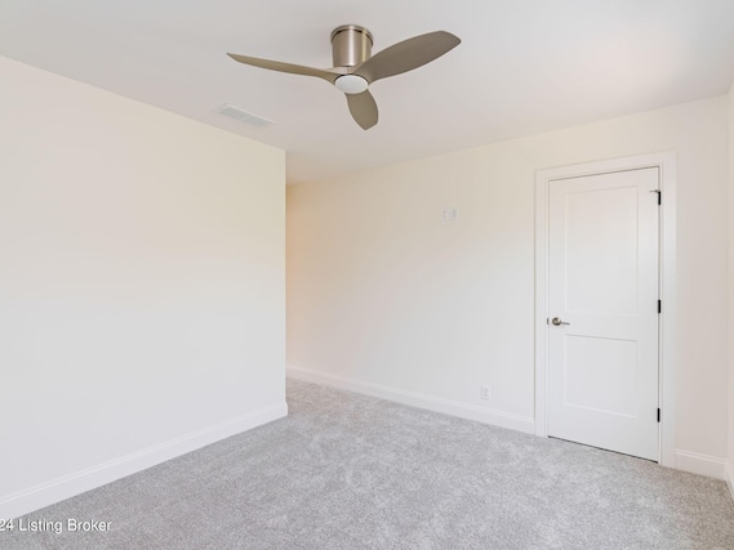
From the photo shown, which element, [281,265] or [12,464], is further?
[281,265]

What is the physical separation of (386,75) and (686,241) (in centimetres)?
221

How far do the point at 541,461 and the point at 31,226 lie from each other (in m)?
3.45

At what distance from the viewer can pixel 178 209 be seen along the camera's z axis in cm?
282

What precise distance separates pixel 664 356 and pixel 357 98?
2.55 meters

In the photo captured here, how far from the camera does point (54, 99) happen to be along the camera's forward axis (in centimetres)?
225

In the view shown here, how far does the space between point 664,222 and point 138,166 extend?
11.6 ft

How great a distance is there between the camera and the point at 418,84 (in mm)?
2239

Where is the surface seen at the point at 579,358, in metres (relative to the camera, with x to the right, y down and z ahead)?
(1.62, 0.64, 2.85)

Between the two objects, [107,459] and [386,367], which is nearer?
[107,459]

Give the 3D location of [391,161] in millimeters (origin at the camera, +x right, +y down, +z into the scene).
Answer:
(251, -1136, 3826)

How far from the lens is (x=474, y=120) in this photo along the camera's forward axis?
108 inches

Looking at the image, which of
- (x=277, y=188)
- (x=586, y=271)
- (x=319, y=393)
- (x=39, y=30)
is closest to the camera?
(x=39, y=30)

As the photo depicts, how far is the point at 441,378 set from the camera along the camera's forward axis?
3578 millimetres

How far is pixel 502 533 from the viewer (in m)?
1.89

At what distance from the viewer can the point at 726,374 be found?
2.28m

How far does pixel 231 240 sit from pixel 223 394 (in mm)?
1240

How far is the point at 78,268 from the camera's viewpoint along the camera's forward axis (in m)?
2.34

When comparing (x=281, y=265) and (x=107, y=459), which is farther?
(x=281, y=265)

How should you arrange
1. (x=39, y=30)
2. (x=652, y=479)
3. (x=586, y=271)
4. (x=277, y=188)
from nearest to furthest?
(x=39, y=30), (x=652, y=479), (x=586, y=271), (x=277, y=188)

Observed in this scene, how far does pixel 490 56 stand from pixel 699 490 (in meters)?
2.75

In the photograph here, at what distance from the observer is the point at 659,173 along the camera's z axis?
2.52 m

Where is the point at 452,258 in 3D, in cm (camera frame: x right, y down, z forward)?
(79, -15, 349)
